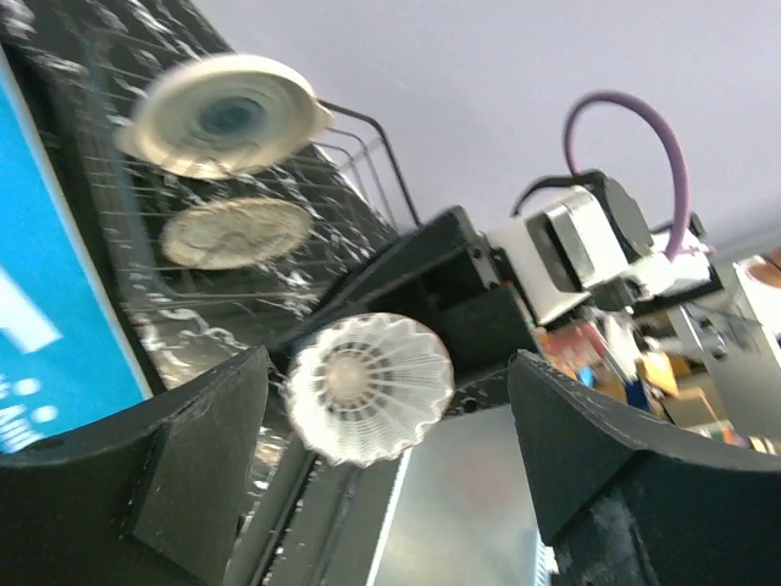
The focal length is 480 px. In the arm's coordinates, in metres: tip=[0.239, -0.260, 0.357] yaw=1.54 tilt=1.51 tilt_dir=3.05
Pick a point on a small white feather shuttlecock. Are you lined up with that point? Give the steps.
Small white feather shuttlecock: at (370, 381)
Going straight down, the gripper lands at: (56, 508)
Error right in the picture ≈ 0.040 m
Error up in the picture ≈ 0.023 m
Picture right, in the arm's axes = (cos(yaw), sin(yaw)) = (cos(1.54), sin(1.54)) = (0.031, 1.000)
Picture up, in the arm's axes = (-sin(yaw), cos(yaw)) = (-1.000, 0.031)
Move = error right × picture right + error up × picture up = 0.040 × (0.031, 1.000) + 0.023 × (-1.000, 0.031) = (-0.022, 0.041) m
Target = tip + move = (0.239, -0.260) + (-0.022, 0.041) = (0.217, -0.219) m
Length of the move = √((-0.022)² + 0.041²) = 0.047 m
Lined up (within 0.02 m)? 0.047 ≥ 0.02, so no
